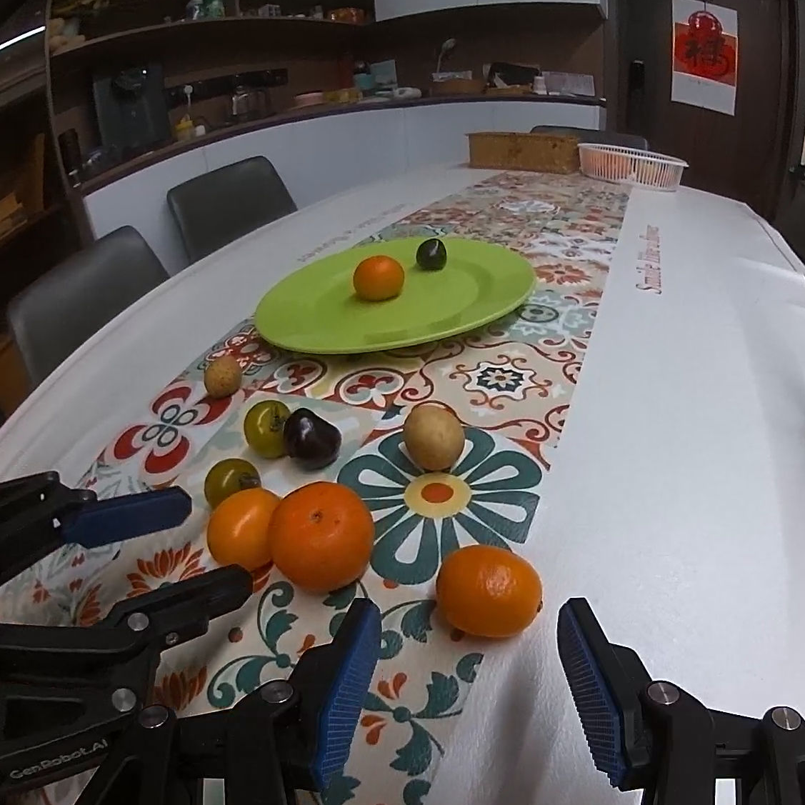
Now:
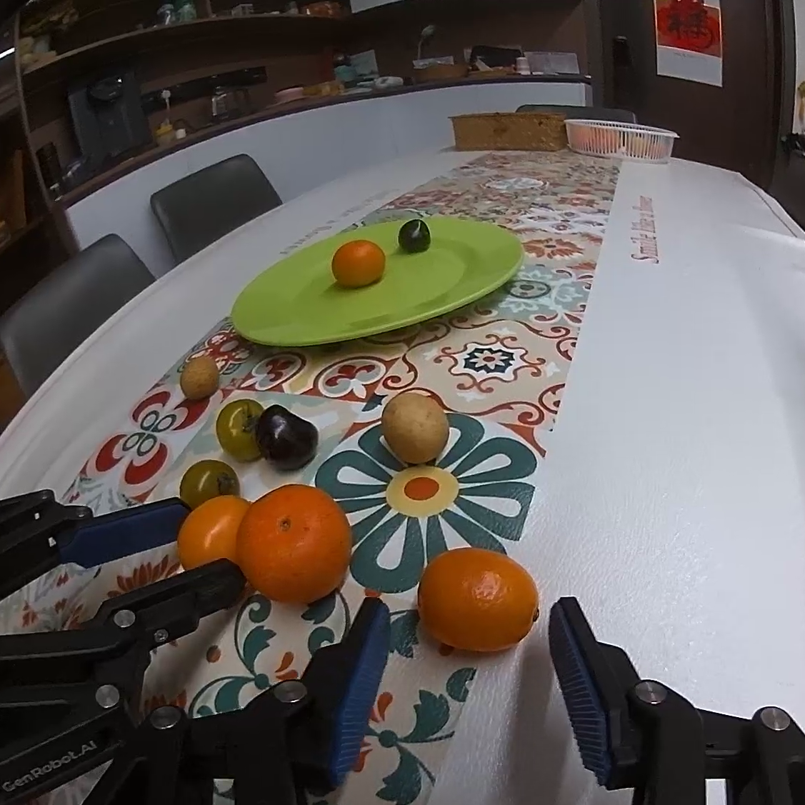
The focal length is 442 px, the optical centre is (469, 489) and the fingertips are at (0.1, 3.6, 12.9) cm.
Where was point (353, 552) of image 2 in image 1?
[374, 546]
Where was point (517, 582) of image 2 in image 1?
[525, 576]
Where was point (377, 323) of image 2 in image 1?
[396, 337]
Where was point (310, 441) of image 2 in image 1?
[334, 444]
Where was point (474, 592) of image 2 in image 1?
[488, 583]
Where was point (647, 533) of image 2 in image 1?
[638, 541]
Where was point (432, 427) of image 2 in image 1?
[450, 438]
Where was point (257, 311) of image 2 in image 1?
[279, 316]
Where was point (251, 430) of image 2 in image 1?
[278, 429]
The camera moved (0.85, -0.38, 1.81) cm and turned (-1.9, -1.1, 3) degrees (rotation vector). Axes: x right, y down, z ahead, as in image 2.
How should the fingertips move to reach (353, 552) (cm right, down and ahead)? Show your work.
Same point in image 1: (374, 546)
Lens distortion: small
With the camera's turn undone = (374, 546) rotated by (1.9, 1.1, -3) degrees = (386, 536)
Parallax in x = 386 - 353 = 33 px
Pixels from centre = 386 - 469 = -83 px
Depth = (focal length * move right - pixels from centre * move ahead) / parallax = (442 * 0.85 - (-83) * 1.81) / 33 = (375.7 - (-150.23)) / 33 = 525.93 / 33 = 15.9 cm
Right of the camera: about -4.3 cm
Down from the camera: about 2.4 cm
From the fingertips = (right, down, depth) - fingertips = (-4.3, 2.4, 15.9) - (0.1, 3.6, 12.9) = (-4.4, -1.2, 3.0) cm
Between the fingers? no
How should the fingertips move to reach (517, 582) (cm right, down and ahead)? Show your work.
Same point in image 1: (525, 576)
Lens distortion: small
With the camera's turn undone = (525, 576) rotated by (1.9, 1.1, -3) degrees = (537, 558)
Parallax in y = 558 - 582 = -24 px
Pixels from centre = 558 - 489 = 69 px
Depth = (focal length * move down - pixels from centre * move ahead) / parallax = (442 * (-0.38) - 69 * 1.81) / (-24) = (-167.96 - 124.89) / (-24) = -292.85 / (-24) = 12.2 cm
Right of the camera = (x - centre x) * depth / focal length = (517 - 469) * 12.2 / 442 = 1.3 cm
Down from the camera = (y - centre y) * depth / focal length = (582 - 489) * 12.2 / 442 = 2.6 cm
From the fingertips = (right, down, depth) - fingertips = (1.3, 2.6, 12.2) - (0.1, 3.6, 12.9) = (1.2, -1.0, -0.7) cm
Between the fingers? maybe
